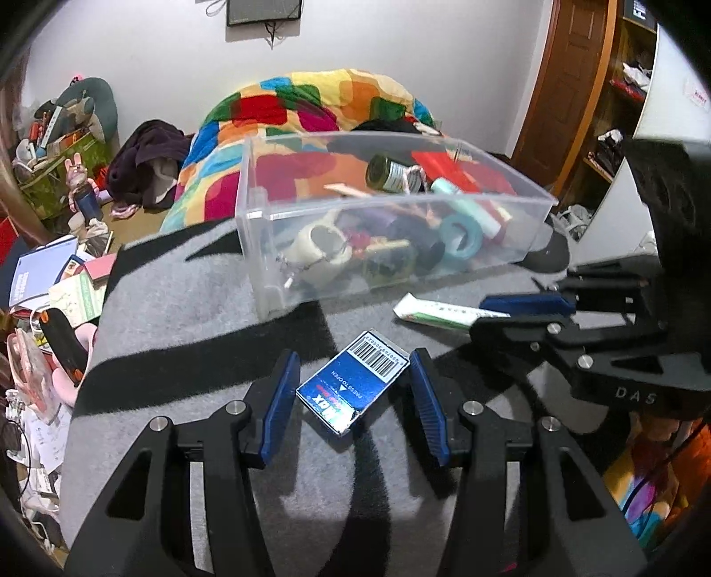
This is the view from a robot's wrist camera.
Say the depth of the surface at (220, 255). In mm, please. Approx. 192 mm
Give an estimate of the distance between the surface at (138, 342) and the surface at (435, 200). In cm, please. Approx. 20.9 cm
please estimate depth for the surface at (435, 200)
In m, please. Approx. 0.149 m
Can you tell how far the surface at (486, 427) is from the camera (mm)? Approx. 65 mm
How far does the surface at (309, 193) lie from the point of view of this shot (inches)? Approx. 11.0 in
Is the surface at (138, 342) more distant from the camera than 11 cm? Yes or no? Yes
